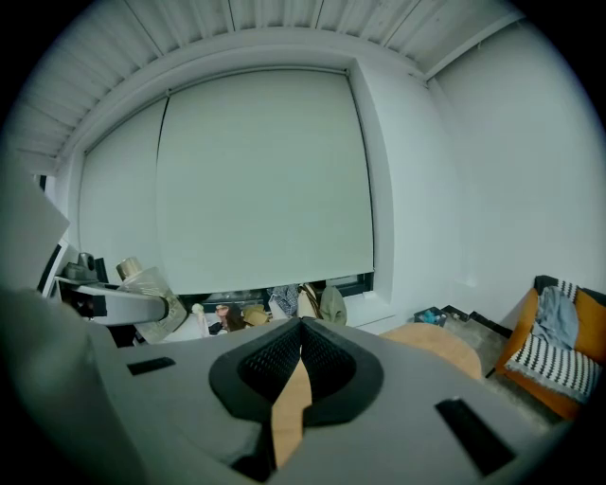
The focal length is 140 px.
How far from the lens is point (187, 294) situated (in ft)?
3.076

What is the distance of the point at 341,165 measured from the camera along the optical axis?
3.352 feet

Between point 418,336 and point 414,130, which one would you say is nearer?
point 418,336

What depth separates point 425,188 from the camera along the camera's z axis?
0.911 meters

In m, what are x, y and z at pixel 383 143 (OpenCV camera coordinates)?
(0.594, -0.750, 0.855)

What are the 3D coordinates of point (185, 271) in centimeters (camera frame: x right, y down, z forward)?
(-91.3, 20.9, 91.9)

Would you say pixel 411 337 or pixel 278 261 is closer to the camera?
pixel 411 337

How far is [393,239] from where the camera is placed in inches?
36.90

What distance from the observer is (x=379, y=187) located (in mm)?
1007

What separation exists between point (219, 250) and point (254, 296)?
581 millimetres

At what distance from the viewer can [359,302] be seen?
44.47 inches

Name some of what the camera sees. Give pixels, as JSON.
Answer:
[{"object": "container", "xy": [144, 288]}]

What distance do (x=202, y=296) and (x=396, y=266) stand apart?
1.729 meters

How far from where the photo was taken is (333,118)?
967mm

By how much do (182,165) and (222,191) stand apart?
441mm

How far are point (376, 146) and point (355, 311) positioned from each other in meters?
1.316

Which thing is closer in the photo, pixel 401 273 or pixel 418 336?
pixel 418 336

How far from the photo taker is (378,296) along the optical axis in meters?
1.141
